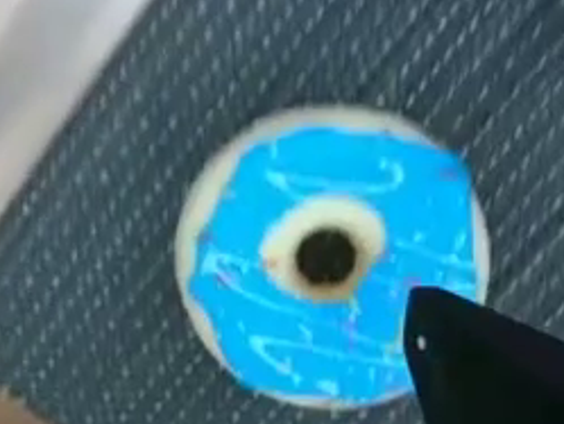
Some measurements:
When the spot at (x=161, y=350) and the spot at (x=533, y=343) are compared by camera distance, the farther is the spot at (x=161, y=350).
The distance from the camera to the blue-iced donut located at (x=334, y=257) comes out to 0.20 m.
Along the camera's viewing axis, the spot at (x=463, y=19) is 0.21 m out.
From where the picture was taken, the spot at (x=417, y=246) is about 0.20 m away.
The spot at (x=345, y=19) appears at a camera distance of 0.21 m.
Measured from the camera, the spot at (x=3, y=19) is 0.21 m away.
